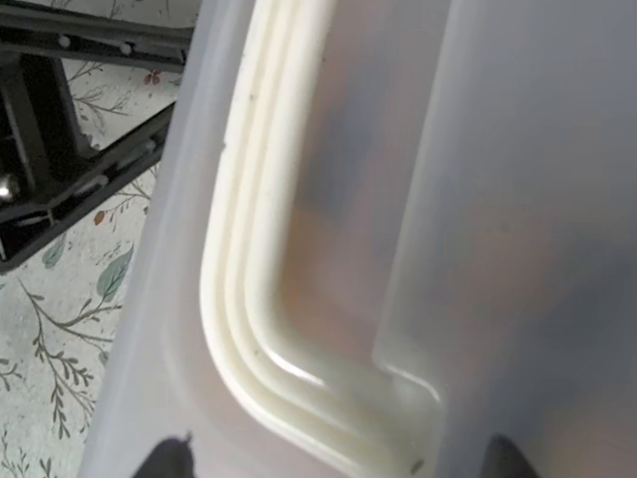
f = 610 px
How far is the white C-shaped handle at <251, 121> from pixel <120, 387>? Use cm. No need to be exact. around 8 cm
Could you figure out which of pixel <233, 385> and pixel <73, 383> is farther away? pixel <73, 383>
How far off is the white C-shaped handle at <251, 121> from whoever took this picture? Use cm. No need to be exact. around 13 cm
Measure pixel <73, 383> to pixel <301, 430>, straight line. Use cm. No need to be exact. around 24 cm
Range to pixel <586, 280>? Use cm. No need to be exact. around 10 cm
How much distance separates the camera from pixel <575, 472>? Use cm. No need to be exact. around 11 cm
